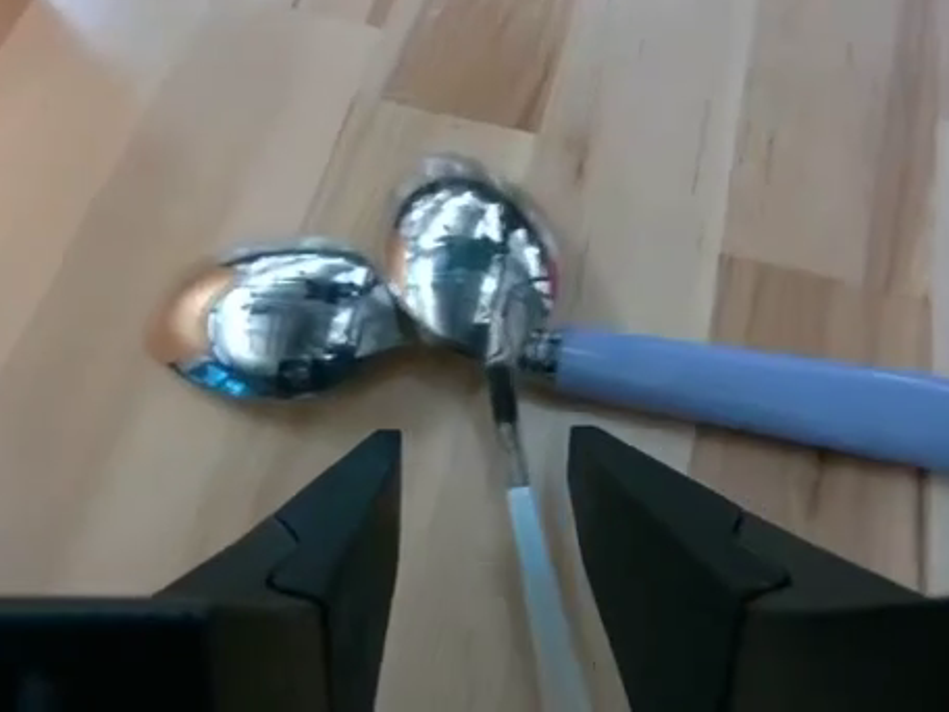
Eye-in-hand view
If this image were mirrored top-to-bottom, would the purple-handled spoon at pixel column 762, row 379 then be to the left or right of the slim handle at pixel column 517, row 509?
Answer:
right
A point one quarter of the way from the slim handle at pixel column 517, row 509 toward the purple-handled spoon at pixel column 762, row 379 lies on which side of the slim handle at pixel column 517, row 509, right or left?
Answer:
right
